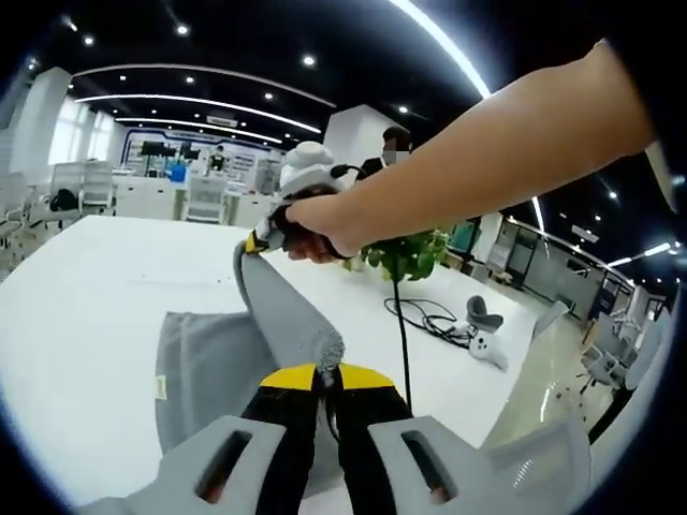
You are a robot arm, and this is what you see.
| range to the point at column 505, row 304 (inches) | 42.7 |
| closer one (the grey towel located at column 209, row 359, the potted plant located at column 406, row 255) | grey towel |
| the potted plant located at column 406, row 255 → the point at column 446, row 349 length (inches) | 12.1 |
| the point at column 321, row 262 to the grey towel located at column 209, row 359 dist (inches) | 8.8 |
